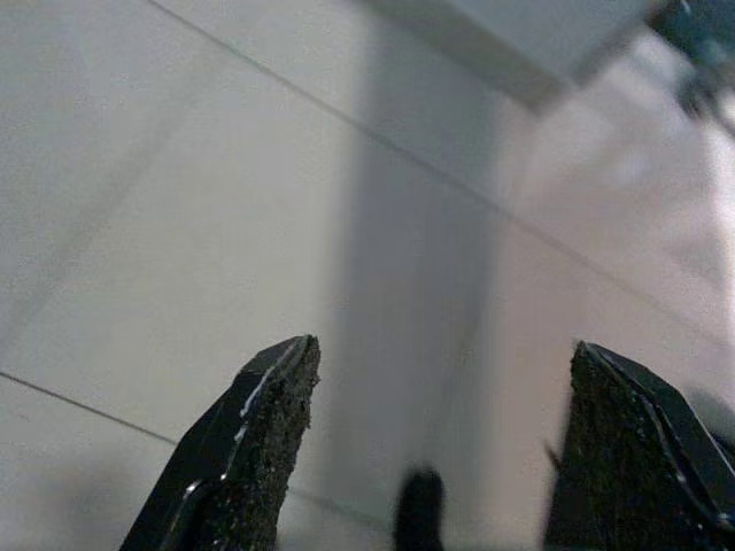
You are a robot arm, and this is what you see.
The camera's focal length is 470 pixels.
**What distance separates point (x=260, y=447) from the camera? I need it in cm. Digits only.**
8.1

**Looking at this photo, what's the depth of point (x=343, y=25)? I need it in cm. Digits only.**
90.5

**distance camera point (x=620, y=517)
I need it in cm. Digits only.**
8.4

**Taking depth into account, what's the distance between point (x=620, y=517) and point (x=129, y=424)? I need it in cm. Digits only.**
61.6

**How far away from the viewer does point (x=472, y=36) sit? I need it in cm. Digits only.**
90.9

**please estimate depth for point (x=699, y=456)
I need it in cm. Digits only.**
7.3

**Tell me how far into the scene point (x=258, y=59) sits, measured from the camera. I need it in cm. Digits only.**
81.7

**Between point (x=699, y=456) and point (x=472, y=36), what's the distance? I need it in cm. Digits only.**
98.0

